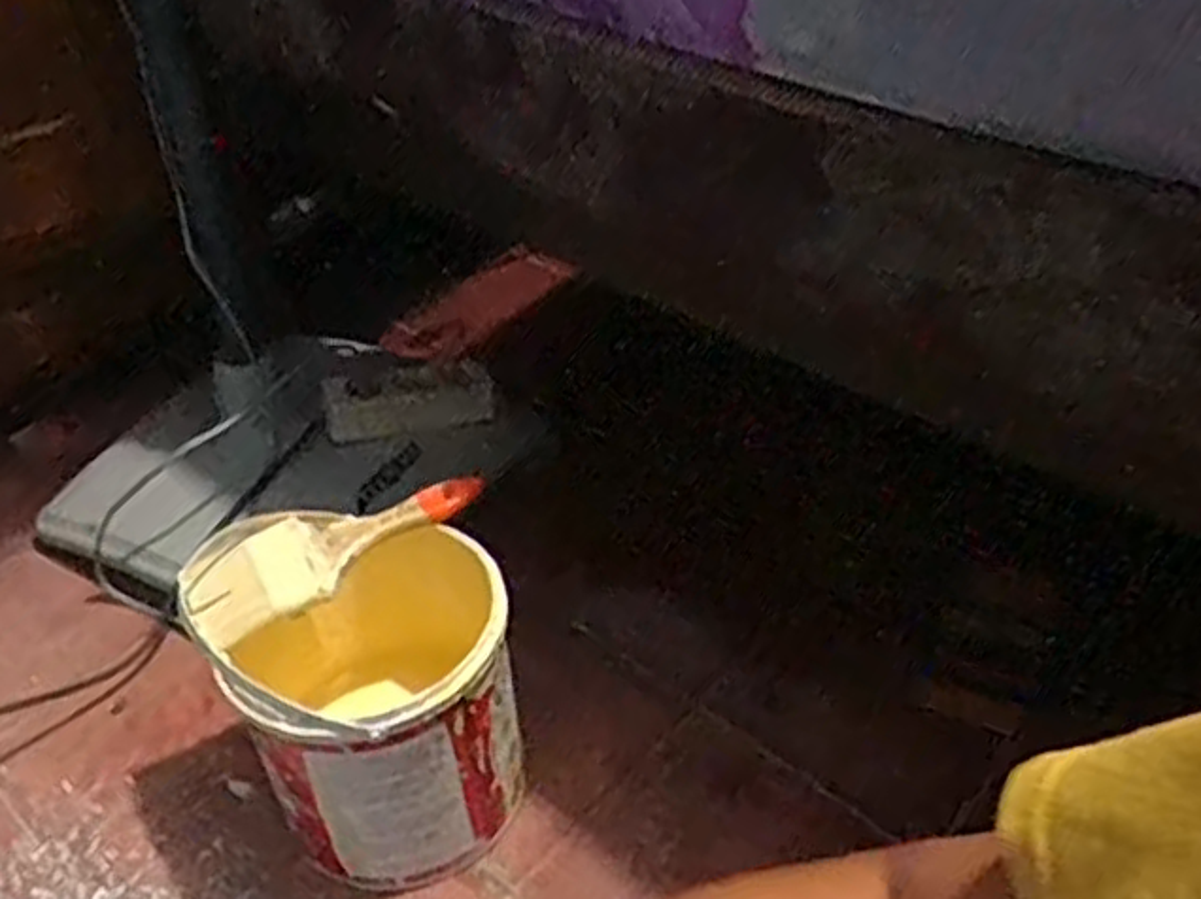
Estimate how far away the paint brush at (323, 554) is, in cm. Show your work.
Edge pixels: (194, 631), (482, 478)
Physical size parallel to the image plane: about 22.4 cm
Size in the image = sqrt((482 - 194)^2 + (631 - 478)^2) = 326 px
Focal length: about 1120 px
Distance from the camera = focal length * physical size / size in the image = 1120 * 22.4 / 326 = 77.0 cm
